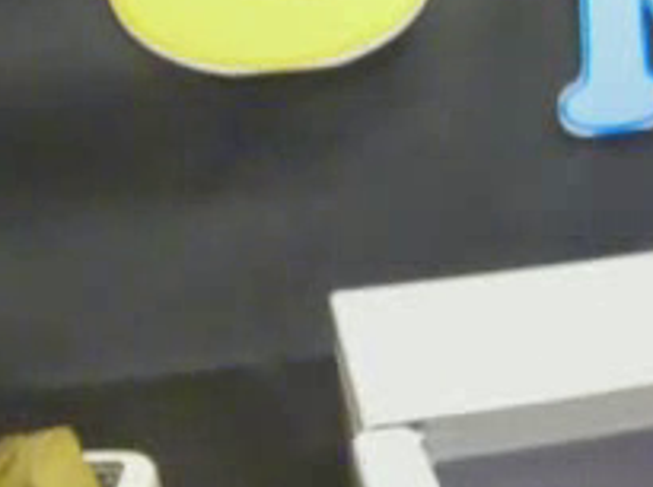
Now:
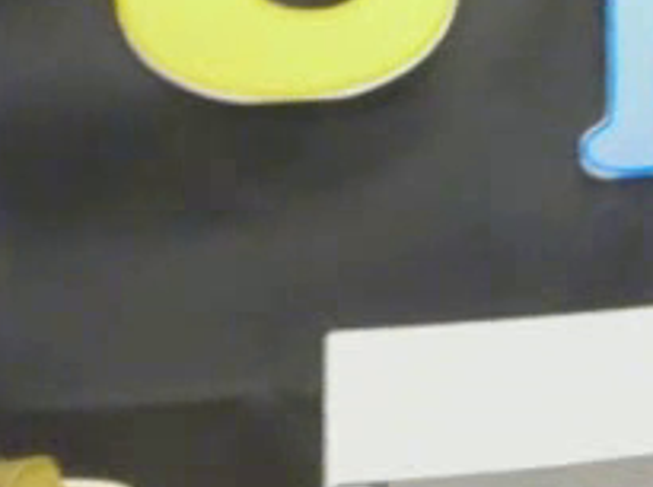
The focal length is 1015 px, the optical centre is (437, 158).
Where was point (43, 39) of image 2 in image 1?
[30, 21]
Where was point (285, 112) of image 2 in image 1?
[272, 84]
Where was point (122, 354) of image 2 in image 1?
[119, 330]
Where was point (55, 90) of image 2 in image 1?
[43, 71]
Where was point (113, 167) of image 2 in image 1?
[101, 145]
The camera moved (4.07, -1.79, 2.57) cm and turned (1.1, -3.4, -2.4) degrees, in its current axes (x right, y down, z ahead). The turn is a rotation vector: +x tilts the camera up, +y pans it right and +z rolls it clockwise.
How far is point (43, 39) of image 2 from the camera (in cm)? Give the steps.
In image 1: (30, 21)
Lens distortion: too large to triangulate
Depth ≈ 81.1 cm
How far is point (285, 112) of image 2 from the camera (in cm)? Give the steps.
In image 1: (272, 84)
Lens distortion: too large to triangulate
Depth ≈ 86.1 cm
